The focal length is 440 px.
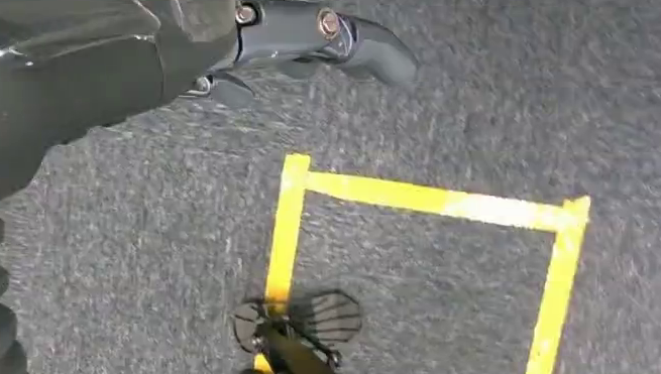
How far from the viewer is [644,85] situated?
16.46 inches

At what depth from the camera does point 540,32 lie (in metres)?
0.422

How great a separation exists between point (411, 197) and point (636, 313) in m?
0.239

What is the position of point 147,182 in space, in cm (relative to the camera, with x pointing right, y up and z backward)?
(-18.7, 0.4, -43.9)

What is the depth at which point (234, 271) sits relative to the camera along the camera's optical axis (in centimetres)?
43.6

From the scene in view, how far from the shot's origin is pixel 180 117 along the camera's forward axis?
1.435 feet

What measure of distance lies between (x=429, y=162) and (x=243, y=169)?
18.4cm

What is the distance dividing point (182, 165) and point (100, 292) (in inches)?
6.23

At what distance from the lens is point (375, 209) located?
0.429 m

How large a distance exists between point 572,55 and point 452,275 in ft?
0.791

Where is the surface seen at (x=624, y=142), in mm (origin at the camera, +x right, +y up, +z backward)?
(279, 42, -419)

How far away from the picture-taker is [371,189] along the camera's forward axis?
0.429m

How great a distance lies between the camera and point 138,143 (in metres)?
0.439

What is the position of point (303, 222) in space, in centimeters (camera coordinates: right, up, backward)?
(-2.8, -3.5, -43.3)

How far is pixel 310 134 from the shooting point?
432mm

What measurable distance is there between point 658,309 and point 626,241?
0.234ft

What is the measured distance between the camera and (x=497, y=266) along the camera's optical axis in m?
0.423

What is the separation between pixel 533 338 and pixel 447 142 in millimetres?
206
